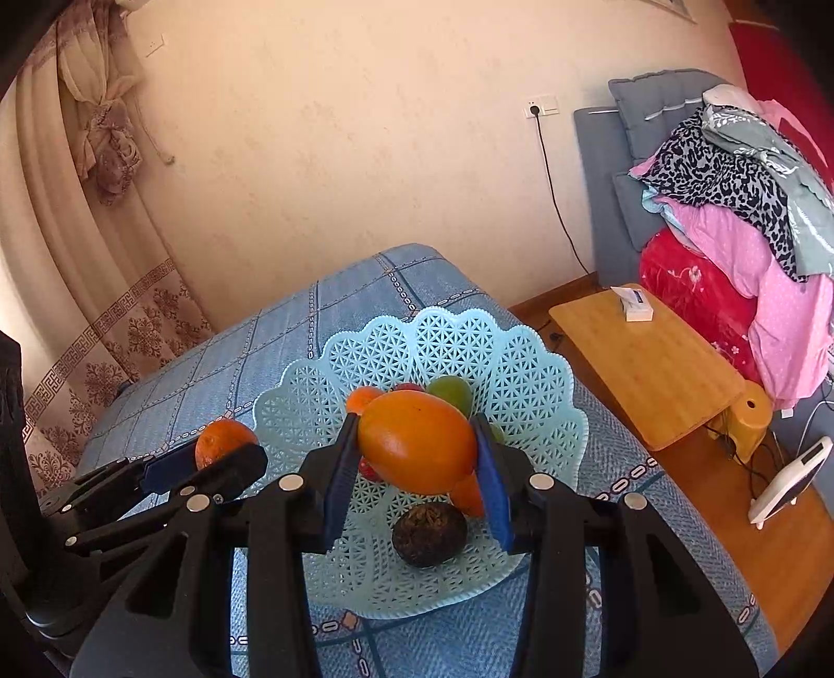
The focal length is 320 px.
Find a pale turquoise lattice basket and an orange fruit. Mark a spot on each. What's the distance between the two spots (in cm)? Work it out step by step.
Pale turquoise lattice basket: at (522, 385), depth: about 19.8 cm
Orange fruit: at (415, 438), depth: about 9.9 cm
Gap in the image plane: about 7.0 cm
Depth gap = 19.8 - 9.9 = 9.9 cm
Straight-line distance = sqrt(gap in the image plane^2 + depth gap^2) = sqrt(7.0^2 + 9.9^2) = 12.1 cm
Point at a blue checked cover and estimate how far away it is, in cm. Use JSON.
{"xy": [218, 377], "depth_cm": 40.5}
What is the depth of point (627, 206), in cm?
97.7
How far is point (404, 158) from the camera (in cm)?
98.5
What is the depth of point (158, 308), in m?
0.904
